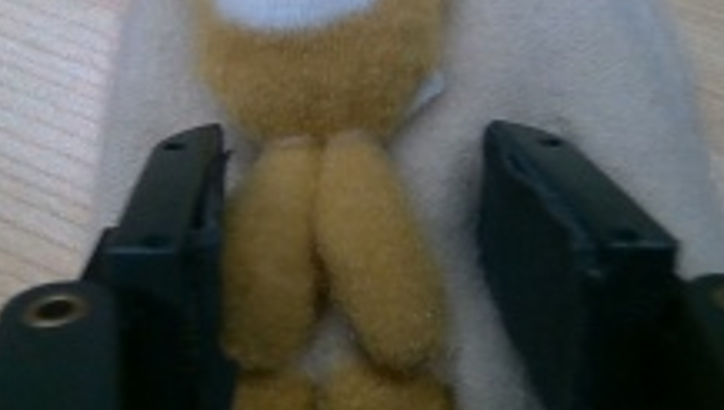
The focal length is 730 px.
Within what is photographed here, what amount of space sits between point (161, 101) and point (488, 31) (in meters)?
0.049

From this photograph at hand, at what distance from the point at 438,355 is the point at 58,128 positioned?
0.076 metres

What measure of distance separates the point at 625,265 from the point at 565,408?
0.63 inches

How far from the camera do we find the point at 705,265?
10.2cm

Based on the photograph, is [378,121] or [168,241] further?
[378,121]

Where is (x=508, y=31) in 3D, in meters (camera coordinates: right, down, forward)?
(0.021, -0.026, 0.107)

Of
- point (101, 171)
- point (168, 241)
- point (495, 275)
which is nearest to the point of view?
point (168, 241)

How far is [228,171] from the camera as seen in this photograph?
99 mm

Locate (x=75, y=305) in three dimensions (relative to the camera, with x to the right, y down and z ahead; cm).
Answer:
(-2.6, 0.9, 6.4)

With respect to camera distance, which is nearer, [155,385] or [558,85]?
[155,385]

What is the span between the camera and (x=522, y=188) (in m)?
0.082

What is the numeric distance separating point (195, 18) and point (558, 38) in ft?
0.176

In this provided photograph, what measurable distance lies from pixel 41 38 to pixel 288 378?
83mm

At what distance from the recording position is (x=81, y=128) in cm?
12.0

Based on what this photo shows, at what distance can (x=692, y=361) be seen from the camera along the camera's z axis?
66 millimetres

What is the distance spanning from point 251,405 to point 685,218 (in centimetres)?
6.3

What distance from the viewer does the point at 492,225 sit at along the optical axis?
9.2 centimetres

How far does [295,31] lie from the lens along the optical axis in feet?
0.310

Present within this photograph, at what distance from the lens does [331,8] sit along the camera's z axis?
95 mm

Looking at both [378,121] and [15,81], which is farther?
[15,81]

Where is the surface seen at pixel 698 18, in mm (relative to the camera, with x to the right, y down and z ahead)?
(62, -35, 138)

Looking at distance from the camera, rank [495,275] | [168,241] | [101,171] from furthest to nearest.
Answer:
[101,171] → [495,275] → [168,241]

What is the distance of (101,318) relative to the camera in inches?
2.44
